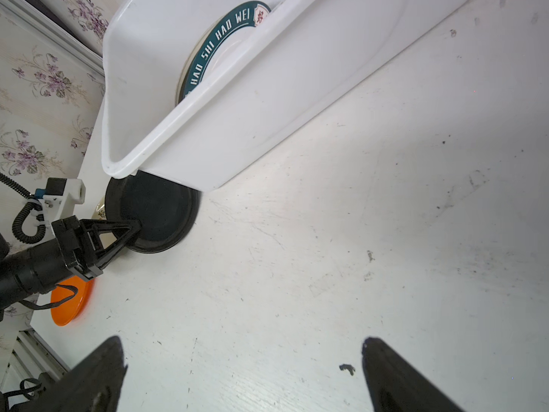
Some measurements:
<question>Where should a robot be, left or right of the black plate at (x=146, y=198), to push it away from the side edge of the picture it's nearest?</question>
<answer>left</answer>
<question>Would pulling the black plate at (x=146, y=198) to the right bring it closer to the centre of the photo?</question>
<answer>yes</answer>
